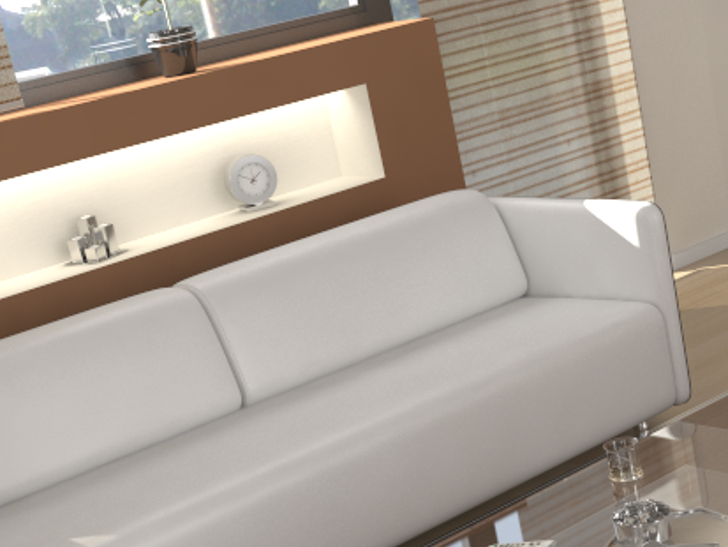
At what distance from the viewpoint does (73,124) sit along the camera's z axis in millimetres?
4611

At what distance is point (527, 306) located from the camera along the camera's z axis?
184 inches

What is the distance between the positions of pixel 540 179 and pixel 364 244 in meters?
1.40

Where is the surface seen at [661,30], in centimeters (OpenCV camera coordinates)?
(117, -95, 613)

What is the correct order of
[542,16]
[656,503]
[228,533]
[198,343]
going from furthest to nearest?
1. [542,16]
2. [198,343]
3. [228,533]
4. [656,503]

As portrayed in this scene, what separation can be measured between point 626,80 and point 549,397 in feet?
7.30

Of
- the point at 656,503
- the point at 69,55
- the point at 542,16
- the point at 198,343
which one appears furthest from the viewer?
the point at 542,16

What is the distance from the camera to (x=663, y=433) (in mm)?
3572

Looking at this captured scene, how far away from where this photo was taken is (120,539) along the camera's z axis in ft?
11.3

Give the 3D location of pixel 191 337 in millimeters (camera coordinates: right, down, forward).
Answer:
(-454, 172, 4202)

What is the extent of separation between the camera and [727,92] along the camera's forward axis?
251 inches

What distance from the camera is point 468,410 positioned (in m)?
3.96

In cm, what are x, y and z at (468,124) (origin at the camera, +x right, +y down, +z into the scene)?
(37, -53, 556)

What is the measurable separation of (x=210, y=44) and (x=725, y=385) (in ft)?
6.55

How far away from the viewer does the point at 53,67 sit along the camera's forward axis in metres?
4.94

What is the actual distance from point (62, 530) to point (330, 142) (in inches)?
86.7

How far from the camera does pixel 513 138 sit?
5.69m

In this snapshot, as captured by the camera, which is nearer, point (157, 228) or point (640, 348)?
point (640, 348)

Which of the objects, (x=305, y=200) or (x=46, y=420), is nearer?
(x=46, y=420)

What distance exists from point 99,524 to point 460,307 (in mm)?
1494

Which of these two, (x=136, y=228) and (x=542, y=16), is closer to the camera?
(x=136, y=228)

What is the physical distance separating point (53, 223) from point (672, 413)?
6.40 feet

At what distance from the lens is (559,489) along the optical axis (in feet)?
11.1
